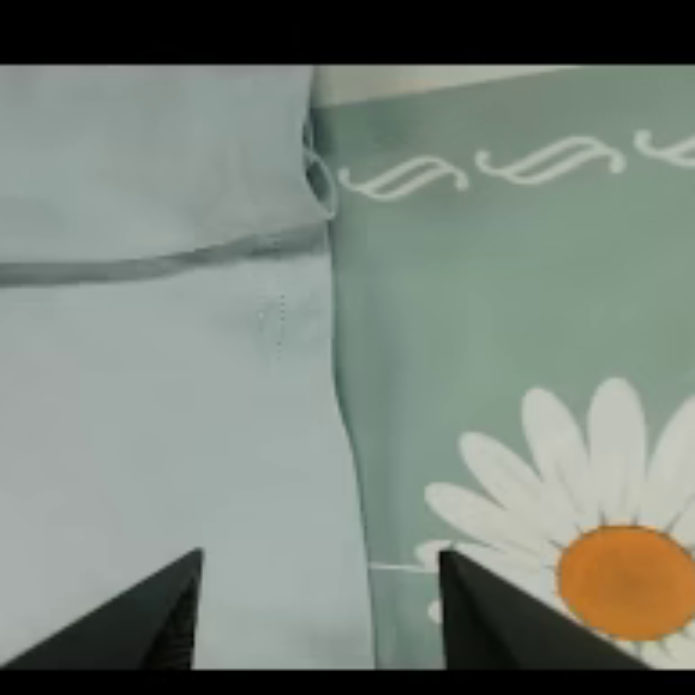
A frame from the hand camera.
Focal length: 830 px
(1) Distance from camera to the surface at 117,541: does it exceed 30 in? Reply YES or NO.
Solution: NO
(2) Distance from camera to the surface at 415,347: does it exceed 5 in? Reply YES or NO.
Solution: YES
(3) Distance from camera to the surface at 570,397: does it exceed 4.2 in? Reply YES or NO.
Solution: YES
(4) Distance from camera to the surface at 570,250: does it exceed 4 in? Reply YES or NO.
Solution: YES
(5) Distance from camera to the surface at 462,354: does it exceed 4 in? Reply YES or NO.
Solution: YES
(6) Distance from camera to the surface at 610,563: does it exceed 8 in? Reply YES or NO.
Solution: YES
